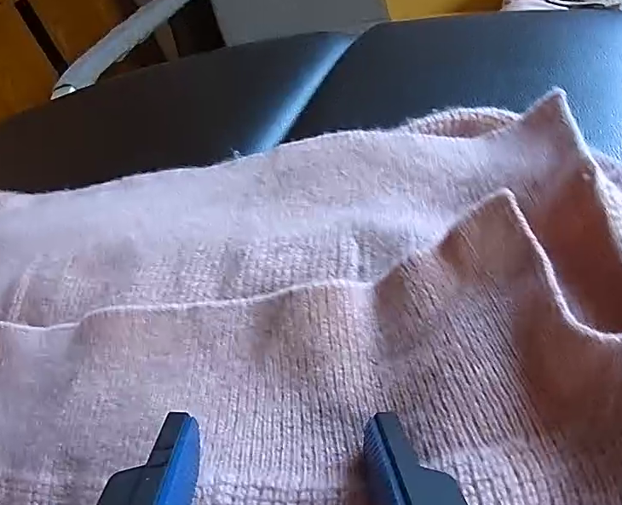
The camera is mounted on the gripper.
Depth to pixel (22, 374), please.
163 mm
Find the distance between pixel (48, 272) and pixel (399, 298).
145 mm
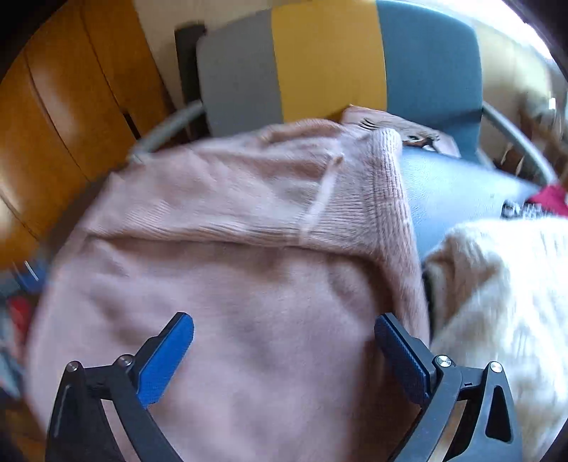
Depth to pixel (297, 188), please.
194 mm
Find the distance between pixel (244, 367) and pixel (297, 188).
152 mm
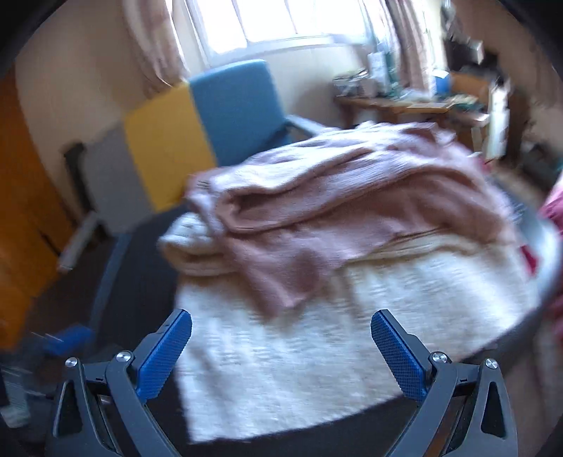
Depth to pixel (390, 106), please.
860 mm
Find the distance between pixel (255, 422) and pixel (441, 321).
206 mm
